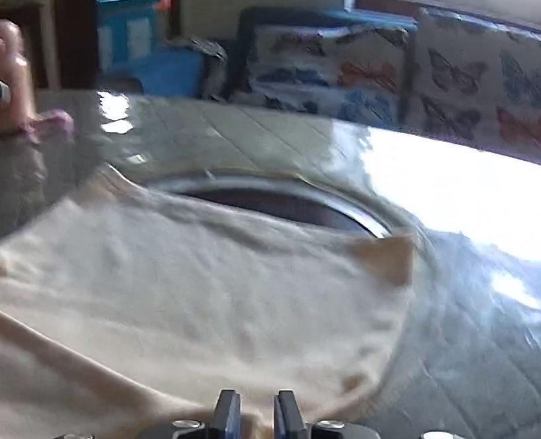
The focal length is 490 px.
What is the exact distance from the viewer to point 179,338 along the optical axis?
0.874 ft

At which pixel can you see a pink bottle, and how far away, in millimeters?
(2, 89), 553 millimeters

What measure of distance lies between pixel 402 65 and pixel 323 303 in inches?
63.56

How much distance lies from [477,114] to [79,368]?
1.67 meters

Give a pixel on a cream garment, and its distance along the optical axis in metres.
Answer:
(155, 302), 0.294 metres

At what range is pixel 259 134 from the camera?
0.58 m

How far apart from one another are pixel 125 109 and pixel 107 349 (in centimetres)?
48.8

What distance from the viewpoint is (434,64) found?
165.5 cm

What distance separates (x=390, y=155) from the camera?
0.54 m

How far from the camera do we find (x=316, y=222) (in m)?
0.40

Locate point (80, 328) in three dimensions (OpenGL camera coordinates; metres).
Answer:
(-0.111, -0.062, -0.267)

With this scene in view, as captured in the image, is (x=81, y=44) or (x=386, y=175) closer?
(x=386, y=175)

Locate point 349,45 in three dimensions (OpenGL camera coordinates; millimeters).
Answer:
(293, 658, -1751)

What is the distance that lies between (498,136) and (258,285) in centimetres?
154.3

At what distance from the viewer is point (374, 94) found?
169.0 centimetres

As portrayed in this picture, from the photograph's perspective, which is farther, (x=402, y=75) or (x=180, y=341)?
(x=402, y=75)

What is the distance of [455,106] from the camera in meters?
1.64

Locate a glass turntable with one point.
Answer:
(288, 202)

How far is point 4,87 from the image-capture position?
0.56 meters

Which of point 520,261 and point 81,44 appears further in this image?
point 81,44
